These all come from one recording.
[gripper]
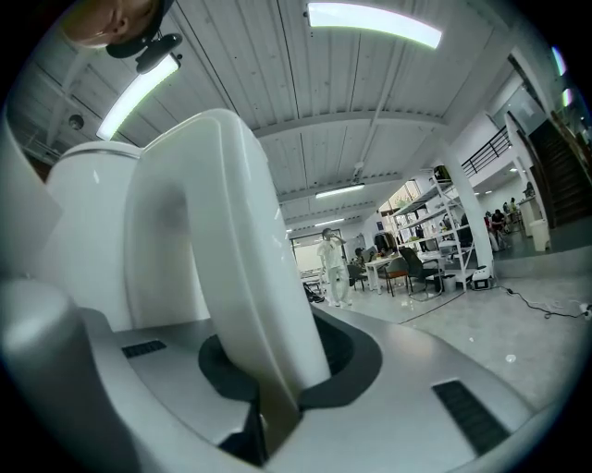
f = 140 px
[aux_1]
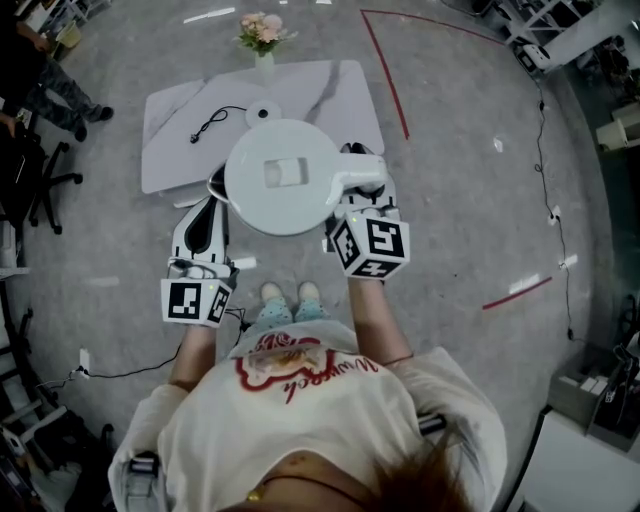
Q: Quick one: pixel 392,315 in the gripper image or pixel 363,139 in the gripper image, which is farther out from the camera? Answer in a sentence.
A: Between pixel 363,139 in the gripper image and pixel 392,315 in the gripper image, the one lying at greater depth is pixel 363,139 in the gripper image.
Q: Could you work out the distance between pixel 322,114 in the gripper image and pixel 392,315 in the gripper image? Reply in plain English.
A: Straight-line distance, pixel 322,114 in the gripper image to pixel 392,315 in the gripper image: 3.27 meters.
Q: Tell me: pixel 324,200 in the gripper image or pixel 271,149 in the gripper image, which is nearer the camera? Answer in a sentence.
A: From the camera's viewpoint, the closer of pixel 324,200 in the gripper image and pixel 271,149 in the gripper image is pixel 271,149 in the gripper image.
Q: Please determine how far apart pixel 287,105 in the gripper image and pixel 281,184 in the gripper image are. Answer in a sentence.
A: The 3D distance between pixel 287,105 in the gripper image and pixel 281,184 in the gripper image comes to 1.88 meters.
